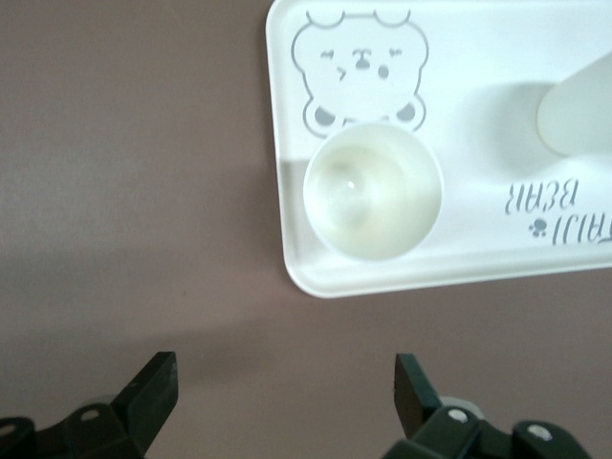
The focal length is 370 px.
To keep the part of the tray near (x=460, y=72) in the shot while discarding one half, right or left, which half goes?
(A) left
(B) right
=> A
With columns numbered from the right edge, is the column shift that would bring the tray near (x=460, y=72) to the centre negative or positive?
(A) positive
(B) negative
=> A
